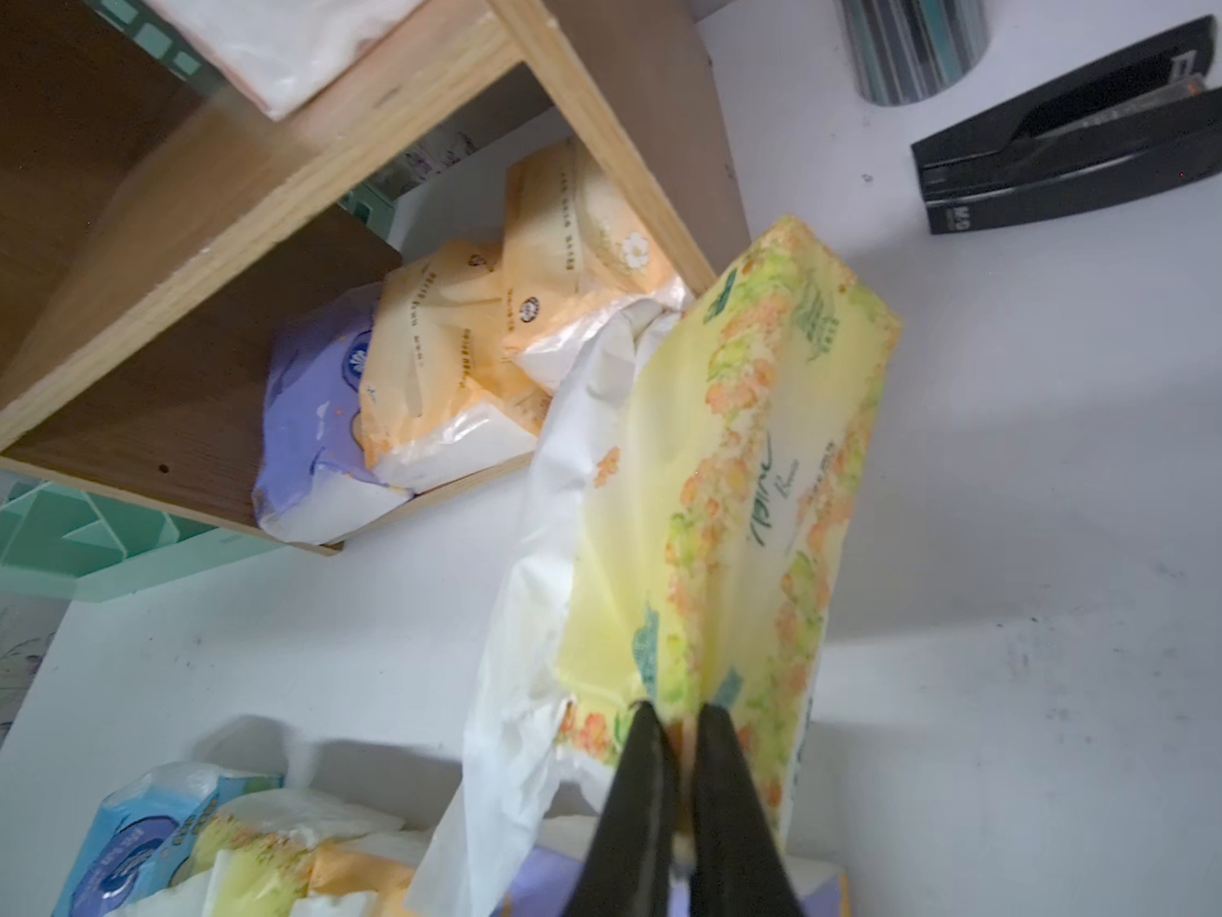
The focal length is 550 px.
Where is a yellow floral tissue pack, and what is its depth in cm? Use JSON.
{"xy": [694, 475], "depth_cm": 9.6}
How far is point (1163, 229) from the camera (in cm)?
20.1
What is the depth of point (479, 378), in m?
0.256
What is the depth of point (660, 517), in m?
0.098
